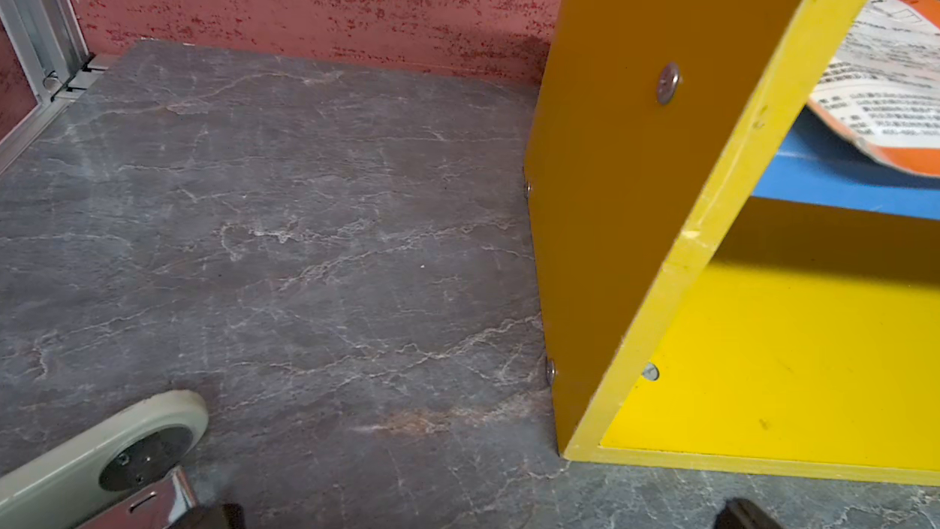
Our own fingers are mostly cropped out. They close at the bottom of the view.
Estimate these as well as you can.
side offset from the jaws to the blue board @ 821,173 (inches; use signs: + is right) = 3.3
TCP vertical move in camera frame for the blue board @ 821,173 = up
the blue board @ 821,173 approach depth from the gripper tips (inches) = 2.0
